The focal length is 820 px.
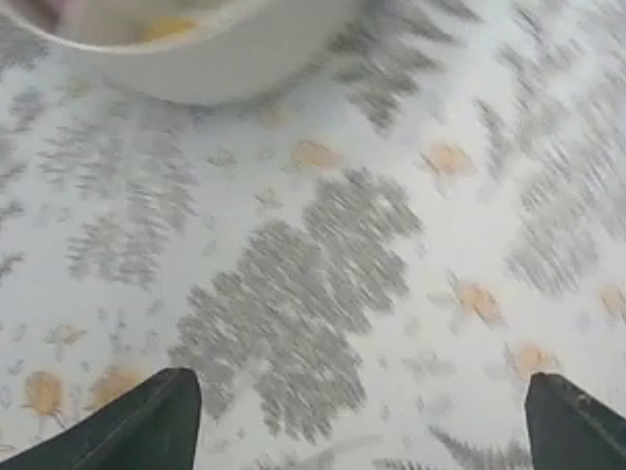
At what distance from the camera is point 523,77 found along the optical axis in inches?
13.63

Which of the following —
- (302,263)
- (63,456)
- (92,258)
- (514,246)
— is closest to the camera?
(63,456)

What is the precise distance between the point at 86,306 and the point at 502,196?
0.640ft

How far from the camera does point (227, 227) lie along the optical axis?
0.37 m

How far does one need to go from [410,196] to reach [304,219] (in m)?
0.05

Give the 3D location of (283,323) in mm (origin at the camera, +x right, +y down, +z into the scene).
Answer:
(-12, 39, 358)

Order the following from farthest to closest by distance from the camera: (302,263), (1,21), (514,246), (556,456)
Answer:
(1,21)
(302,263)
(514,246)
(556,456)

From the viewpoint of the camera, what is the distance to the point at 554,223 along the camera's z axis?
335 mm

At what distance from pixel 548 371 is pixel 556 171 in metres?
0.08

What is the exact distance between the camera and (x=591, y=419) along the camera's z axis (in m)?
0.11

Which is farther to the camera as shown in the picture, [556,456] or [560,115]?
[560,115]

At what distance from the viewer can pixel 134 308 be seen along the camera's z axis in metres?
0.38

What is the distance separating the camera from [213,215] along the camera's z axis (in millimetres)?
373

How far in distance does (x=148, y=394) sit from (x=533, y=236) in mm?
240

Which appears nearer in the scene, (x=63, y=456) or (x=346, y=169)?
(x=63, y=456)

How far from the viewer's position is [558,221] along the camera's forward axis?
0.34 m

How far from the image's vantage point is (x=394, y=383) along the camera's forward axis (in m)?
0.34

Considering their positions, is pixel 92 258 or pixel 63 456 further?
pixel 92 258

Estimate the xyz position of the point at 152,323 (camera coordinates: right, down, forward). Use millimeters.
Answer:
(-72, 40, 373)

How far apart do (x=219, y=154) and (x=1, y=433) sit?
0.17 meters

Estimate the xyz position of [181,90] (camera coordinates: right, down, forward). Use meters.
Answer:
(-0.051, -0.056, 0.329)

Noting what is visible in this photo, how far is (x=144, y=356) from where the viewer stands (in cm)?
37.2

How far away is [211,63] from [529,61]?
13.6 cm
